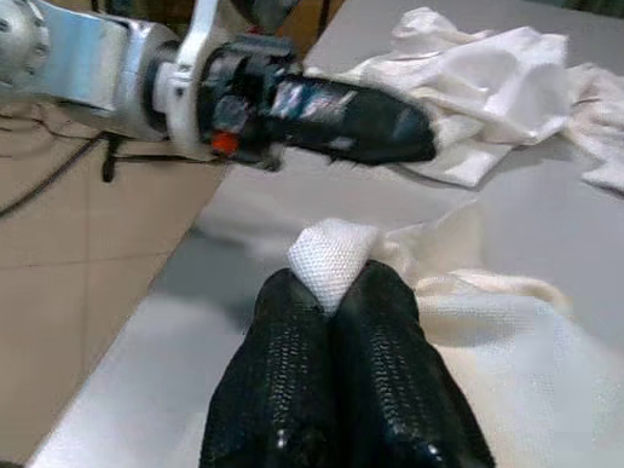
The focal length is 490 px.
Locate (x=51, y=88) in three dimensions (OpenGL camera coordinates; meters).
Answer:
(-0.128, 0.071, -0.231)

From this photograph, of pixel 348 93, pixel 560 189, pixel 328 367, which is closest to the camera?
pixel 328 367

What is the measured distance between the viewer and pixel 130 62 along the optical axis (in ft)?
0.755

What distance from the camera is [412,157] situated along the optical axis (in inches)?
8.21

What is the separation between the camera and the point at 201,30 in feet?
0.730

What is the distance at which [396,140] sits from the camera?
0.201m

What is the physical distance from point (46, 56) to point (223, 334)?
6.71 inches

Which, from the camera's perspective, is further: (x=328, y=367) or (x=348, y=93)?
(x=348, y=93)

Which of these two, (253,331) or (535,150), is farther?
(535,150)

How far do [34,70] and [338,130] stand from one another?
0.150 metres

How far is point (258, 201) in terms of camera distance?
14.77 inches

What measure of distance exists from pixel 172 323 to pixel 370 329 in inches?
8.97

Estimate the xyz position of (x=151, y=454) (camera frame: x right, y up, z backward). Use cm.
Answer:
(-7.3, -10.1, -21.7)

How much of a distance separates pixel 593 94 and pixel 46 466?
689 mm

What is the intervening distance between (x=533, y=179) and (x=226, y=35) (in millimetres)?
354

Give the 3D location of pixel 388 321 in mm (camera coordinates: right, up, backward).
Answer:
(11, -13, -72)

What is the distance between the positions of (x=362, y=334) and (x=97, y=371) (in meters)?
0.219

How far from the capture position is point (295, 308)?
0.074 meters

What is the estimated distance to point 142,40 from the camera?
0.753 ft

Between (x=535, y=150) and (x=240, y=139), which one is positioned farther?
(x=535, y=150)

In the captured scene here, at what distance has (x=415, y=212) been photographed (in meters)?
0.402

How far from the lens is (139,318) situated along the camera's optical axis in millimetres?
275

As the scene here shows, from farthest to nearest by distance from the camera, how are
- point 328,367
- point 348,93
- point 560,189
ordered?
point 560,189
point 348,93
point 328,367
